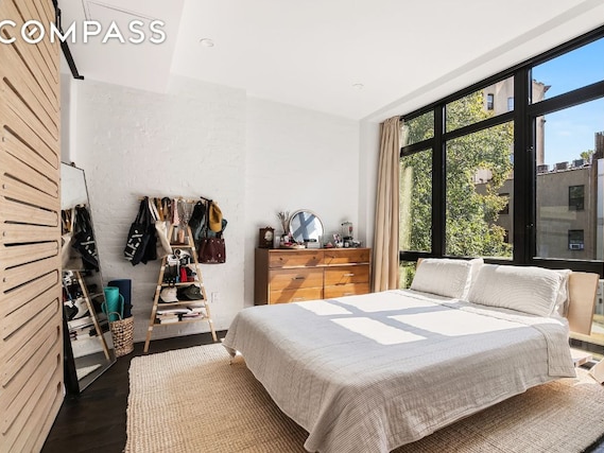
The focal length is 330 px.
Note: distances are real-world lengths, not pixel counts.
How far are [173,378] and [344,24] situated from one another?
3055 millimetres

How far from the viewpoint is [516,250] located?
10.1ft

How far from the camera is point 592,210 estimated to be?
2.59 metres

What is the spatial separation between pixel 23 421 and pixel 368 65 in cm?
358

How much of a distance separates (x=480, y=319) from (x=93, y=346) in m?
2.99

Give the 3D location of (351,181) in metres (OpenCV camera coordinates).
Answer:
(0.75, -0.66, 4.83)

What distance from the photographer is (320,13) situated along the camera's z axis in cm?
249

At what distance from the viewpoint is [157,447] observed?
171 centimetres

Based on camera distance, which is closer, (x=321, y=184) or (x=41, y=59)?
(x=41, y=59)

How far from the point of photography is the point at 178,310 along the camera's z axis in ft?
10.9

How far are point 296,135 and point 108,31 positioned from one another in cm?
238

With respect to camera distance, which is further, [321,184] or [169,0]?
[321,184]

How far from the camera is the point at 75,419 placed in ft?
6.51

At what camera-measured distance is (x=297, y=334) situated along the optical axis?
201 cm

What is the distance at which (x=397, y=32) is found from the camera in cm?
269

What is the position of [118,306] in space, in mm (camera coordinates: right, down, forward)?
(-1689, 735, 3098)

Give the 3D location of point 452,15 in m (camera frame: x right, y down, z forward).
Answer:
(1.15, -1.61, 2.45)

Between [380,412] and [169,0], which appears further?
[169,0]

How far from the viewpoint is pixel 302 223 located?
4.41 meters

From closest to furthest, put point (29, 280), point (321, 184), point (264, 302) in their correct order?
point (29, 280) < point (264, 302) < point (321, 184)

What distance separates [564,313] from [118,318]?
3789mm

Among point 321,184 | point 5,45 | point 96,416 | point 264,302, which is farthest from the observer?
point 321,184

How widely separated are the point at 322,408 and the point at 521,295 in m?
2.01
